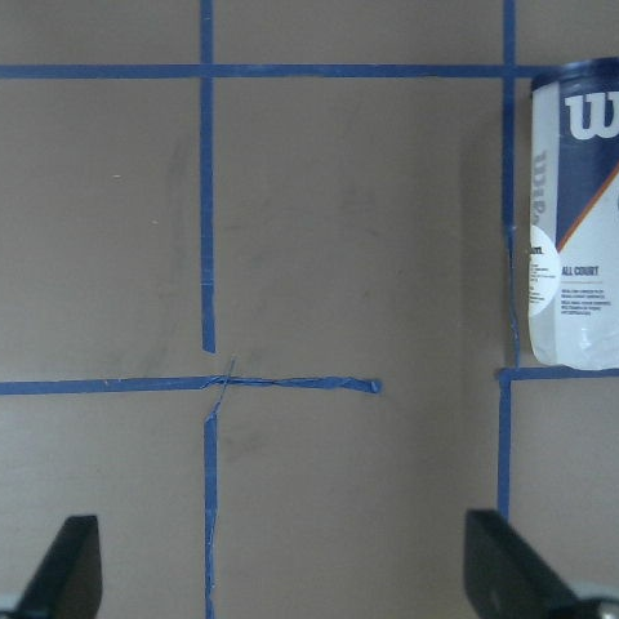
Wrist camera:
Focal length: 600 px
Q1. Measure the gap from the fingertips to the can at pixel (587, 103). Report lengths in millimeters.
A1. Approximately 388 millimeters.

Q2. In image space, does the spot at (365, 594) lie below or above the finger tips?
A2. Below.

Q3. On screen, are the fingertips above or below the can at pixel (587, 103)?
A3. Below.

